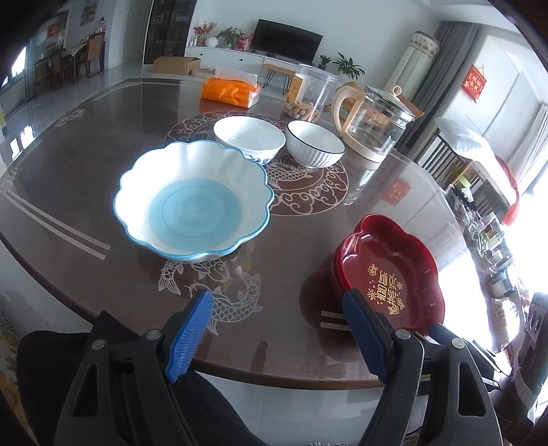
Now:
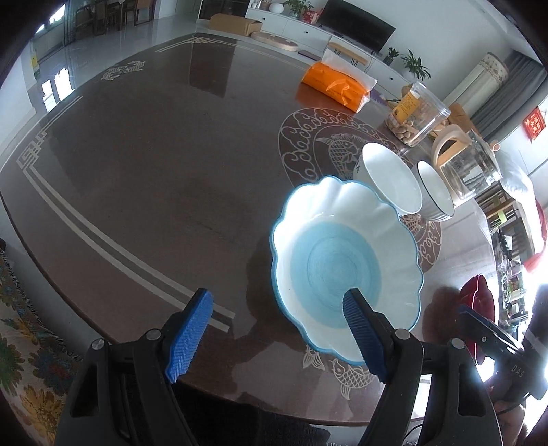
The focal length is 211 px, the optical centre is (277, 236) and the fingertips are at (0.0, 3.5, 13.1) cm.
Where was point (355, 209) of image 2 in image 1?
[206, 162]
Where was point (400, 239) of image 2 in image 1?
[250, 173]
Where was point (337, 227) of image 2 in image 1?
[194, 180]
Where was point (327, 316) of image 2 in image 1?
[176, 242]
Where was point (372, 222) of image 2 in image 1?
[225, 168]
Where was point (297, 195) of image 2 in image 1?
[144, 157]
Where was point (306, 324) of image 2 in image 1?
[155, 244]
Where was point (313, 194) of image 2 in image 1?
[162, 156]
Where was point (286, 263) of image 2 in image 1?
[145, 208]
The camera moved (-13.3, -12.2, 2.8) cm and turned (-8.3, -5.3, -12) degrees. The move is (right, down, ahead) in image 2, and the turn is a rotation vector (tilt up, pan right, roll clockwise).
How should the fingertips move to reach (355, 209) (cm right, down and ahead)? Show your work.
Same point in image 1: (206, 162)
Lens distortion: too large to triangulate
Depth ~ 22.4 cm
Right of the camera ~ 8.7 cm
Down from the camera ~ -3.0 cm
From the fingertips = (right, down, depth) - fingertips = (8.7, -3.0, 22.4) - (0.0, 3.5, 13.1) = (8.7, -6.5, 9.3) cm
Between the fingers? no
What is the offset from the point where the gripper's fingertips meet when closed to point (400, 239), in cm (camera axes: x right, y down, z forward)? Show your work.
Same point in image 1: (250, 173)
Lens distortion: too large to triangulate
Depth ~ 21.5 cm
Right of the camera ~ 14.3 cm
Down from the camera ~ 0.4 cm
From the fingertips = (right, down, depth) - fingertips = (14.3, 0.4, 21.5) - (0.0, 3.5, 13.1) = (14.3, -3.1, 8.4) cm
Between the fingers? no
